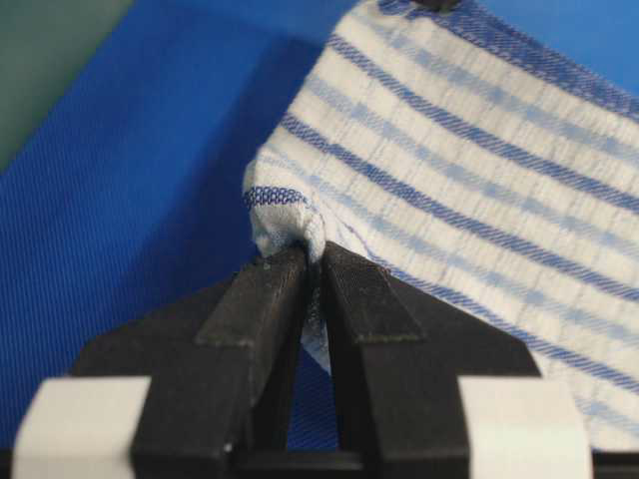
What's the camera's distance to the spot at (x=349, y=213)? Approximately 20.6 centimeters.
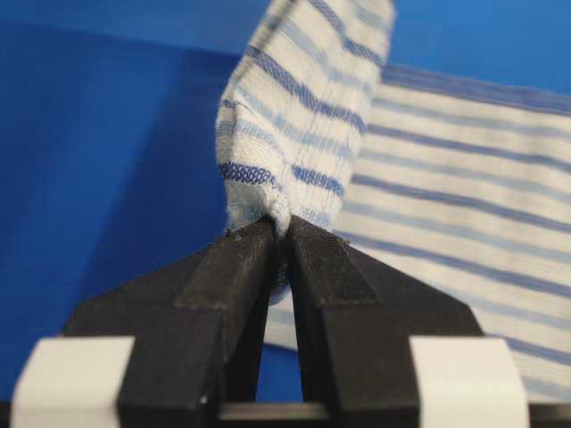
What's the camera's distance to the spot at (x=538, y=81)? Approximately 25.5 centimeters.
